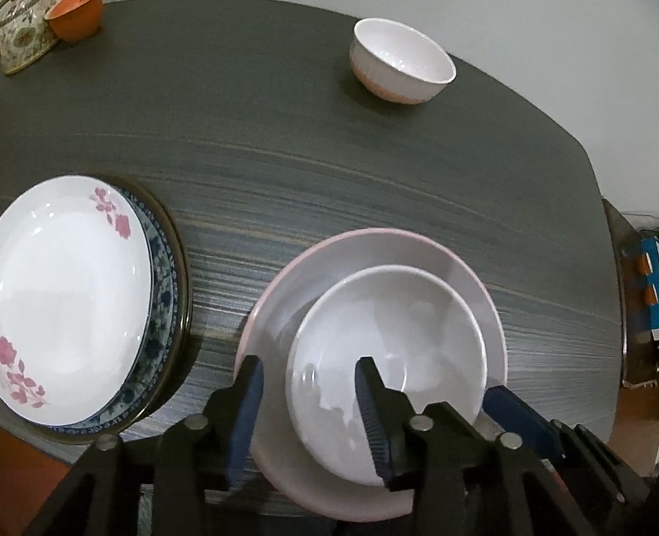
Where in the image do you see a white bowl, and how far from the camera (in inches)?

(388, 367), 6.5 inches

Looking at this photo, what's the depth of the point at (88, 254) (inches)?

6.3 inches.

